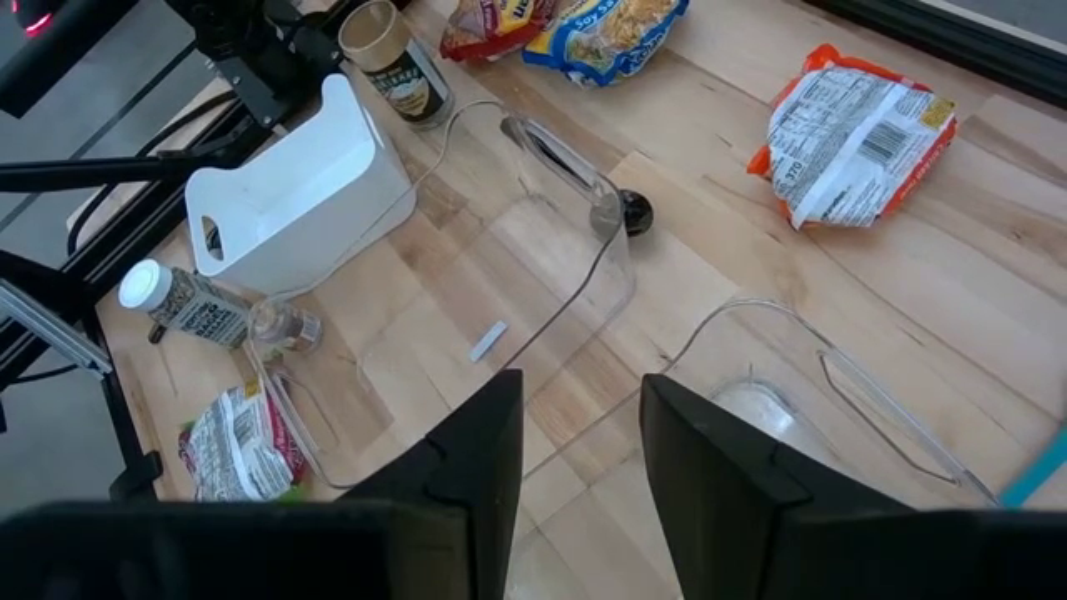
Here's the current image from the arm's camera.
Q: Tell me if the small food packet at [861, 130] is wider than 10 in. Write 1 for yes and 0 for no.
A: 0
